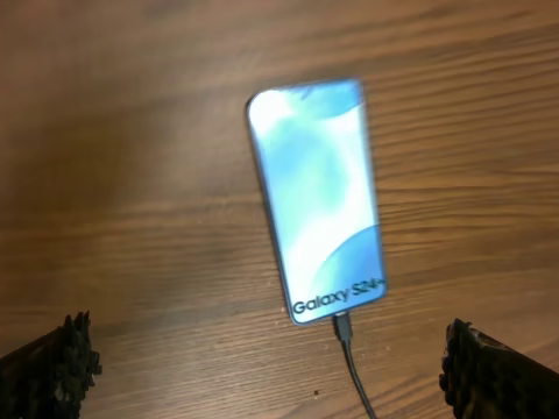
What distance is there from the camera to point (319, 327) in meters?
0.279

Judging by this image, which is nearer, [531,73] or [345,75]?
[345,75]

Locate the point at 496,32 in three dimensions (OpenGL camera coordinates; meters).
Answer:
(0.160, 0.131, -0.281)

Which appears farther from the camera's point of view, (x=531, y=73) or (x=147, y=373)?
(x=531, y=73)

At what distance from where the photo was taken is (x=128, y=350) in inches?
9.48

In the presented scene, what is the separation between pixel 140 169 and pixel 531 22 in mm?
306

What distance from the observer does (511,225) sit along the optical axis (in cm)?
31.7

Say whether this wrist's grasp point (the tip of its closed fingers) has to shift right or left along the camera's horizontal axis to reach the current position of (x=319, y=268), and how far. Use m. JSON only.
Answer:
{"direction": "right", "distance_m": 0.031}

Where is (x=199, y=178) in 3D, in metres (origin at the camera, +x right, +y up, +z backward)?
(-0.050, 0.019, -0.235)

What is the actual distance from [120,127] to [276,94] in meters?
0.095

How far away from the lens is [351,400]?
0.984 ft

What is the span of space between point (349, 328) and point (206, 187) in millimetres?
149

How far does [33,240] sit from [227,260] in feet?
0.376

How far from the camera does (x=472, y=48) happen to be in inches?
10.92

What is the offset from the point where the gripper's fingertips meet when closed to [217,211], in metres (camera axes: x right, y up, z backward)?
(-0.037, 0.033, -0.147)

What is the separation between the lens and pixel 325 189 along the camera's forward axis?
0.253 meters

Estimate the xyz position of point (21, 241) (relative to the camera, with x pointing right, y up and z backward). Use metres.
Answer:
(-0.148, -0.018, -0.211)

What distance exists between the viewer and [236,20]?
0.226 metres

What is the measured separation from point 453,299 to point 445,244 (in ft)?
0.161

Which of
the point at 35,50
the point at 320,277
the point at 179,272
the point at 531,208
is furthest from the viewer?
the point at 531,208

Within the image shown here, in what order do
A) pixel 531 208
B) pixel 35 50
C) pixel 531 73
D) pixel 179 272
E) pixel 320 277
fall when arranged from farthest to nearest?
pixel 531 208 → pixel 531 73 → pixel 320 277 → pixel 179 272 → pixel 35 50

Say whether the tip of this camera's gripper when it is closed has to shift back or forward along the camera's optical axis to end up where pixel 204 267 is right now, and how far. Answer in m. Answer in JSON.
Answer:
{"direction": "forward", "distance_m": 0.151}

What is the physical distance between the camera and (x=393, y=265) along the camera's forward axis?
0.289 m

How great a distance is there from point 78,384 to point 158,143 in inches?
6.24

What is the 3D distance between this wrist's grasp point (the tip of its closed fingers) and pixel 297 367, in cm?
20.3

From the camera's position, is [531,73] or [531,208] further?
[531,208]

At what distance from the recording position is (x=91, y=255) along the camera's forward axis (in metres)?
0.224
